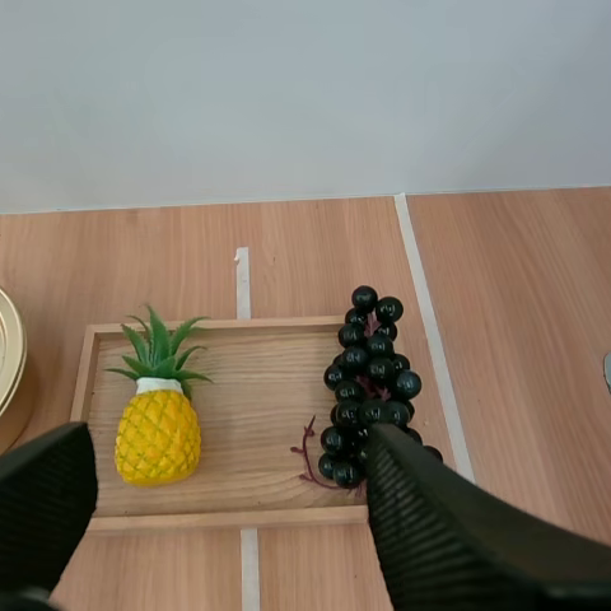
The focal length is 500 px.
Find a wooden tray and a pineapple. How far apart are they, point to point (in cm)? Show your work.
Wooden tray: at (266, 365), depth: about 40.6 cm
Pineapple: at (159, 432), depth: about 32.1 cm
Offset across the image: about 7.5 cm
Depth offset = 40.6 - 32.1 = 8.5 cm
Straight-line distance = sqrt(offset across the image^2 + depth offset^2) = sqrt(7.5^2 + 8.5^2) = 11.3 cm
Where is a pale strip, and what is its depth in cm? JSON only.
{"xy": [407, 236], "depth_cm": 48.3}
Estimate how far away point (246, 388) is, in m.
0.397
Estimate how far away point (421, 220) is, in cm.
49.2
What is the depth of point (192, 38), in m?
0.356
